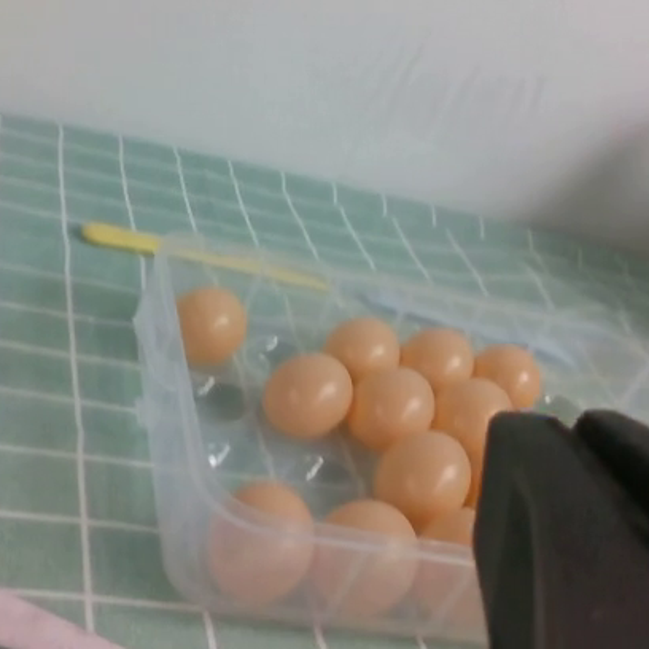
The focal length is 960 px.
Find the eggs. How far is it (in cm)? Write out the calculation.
Location: (307, 395)
Edges: (263, 395), (352, 395)
Apparent size = 352 - 263 = 89 px
True size ~ 4.6 cm
Depth = focal length * true size / apparent size = 960 * 4.6 / 89 = 49.6 cm
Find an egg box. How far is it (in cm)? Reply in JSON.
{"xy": [172, 411], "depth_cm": 40.9}
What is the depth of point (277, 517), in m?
0.358
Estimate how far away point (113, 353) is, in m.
0.550
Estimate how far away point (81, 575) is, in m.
0.396
